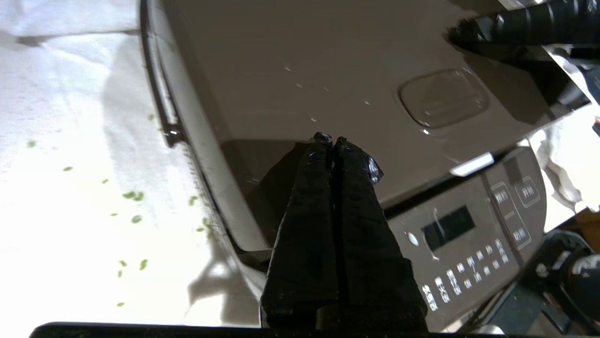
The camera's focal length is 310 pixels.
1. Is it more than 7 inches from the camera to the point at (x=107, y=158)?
Yes.
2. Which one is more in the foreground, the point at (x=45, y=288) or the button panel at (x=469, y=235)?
The button panel at (x=469, y=235).
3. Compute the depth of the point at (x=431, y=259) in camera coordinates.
Looks like 8.9 inches.
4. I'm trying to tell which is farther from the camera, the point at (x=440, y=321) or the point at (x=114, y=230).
The point at (x=114, y=230) is farther.
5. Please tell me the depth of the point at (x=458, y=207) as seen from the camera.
Its depth is about 9.6 inches.
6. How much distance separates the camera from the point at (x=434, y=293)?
The camera is 8.6 inches from the point at (x=434, y=293).
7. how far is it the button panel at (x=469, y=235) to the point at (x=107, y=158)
My estimate is 15.7 inches.
